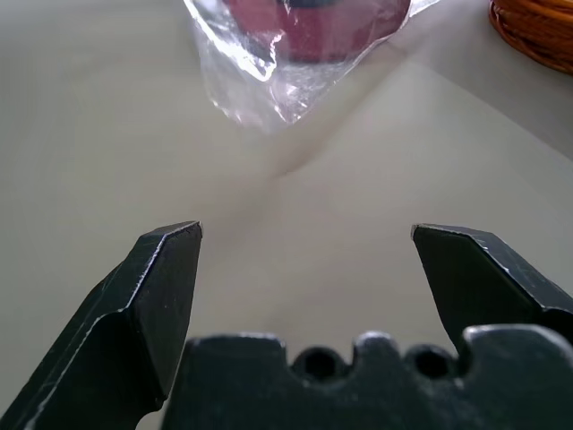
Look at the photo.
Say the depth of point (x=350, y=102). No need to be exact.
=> ~24 cm
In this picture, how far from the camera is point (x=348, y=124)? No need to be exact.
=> ~23 cm
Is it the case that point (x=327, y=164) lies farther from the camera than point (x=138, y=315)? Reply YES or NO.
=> YES
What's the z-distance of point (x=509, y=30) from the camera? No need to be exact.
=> ~29 cm
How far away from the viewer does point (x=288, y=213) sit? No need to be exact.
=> ~18 cm
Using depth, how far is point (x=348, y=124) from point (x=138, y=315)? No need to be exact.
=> ~20 cm
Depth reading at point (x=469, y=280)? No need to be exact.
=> ~8 cm
